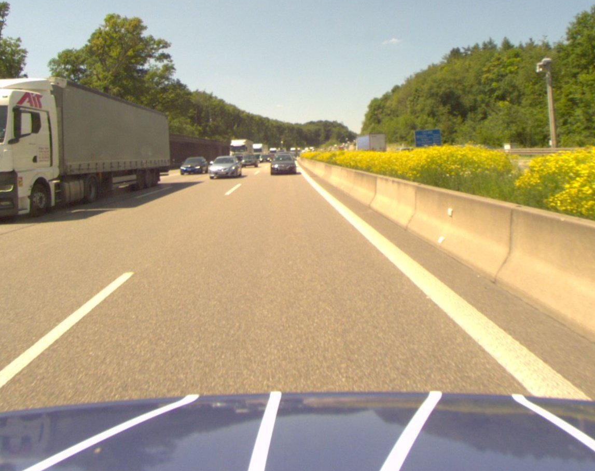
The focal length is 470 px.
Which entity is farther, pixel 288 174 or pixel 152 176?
pixel 288 174

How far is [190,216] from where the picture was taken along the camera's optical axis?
41.9 feet

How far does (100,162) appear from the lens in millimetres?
16615

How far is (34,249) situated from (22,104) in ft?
16.7

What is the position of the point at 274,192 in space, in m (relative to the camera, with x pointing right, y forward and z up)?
(-1.00, 19.02, 1.82)

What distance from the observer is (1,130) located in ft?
42.5

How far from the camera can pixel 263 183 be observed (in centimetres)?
2437

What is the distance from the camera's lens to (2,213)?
11.4 meters

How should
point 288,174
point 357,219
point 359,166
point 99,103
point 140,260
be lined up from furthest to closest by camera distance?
point 288,174 > point 99,103 > point 359,166 > point 357,219 > point 140,260

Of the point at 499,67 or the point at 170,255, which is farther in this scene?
the point at 499,67

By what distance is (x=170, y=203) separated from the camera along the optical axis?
1596 cm

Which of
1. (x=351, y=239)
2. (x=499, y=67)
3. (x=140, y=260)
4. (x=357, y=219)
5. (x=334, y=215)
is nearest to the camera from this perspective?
(x=140, y=260)

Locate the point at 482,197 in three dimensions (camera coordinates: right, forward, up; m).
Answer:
(2.78, 7.33, 0.63)

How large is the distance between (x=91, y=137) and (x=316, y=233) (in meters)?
10.3

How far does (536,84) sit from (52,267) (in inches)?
2772

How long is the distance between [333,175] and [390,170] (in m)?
10.2

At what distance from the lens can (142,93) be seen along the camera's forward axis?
71.4 meters

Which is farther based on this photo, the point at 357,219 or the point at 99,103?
the point at 99,103

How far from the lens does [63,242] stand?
31.0 ft

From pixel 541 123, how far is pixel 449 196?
57.0m

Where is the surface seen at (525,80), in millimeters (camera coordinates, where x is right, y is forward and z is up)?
(32211, 65840, 22246)

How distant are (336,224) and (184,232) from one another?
11.0 ft

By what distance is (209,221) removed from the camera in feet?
37.9
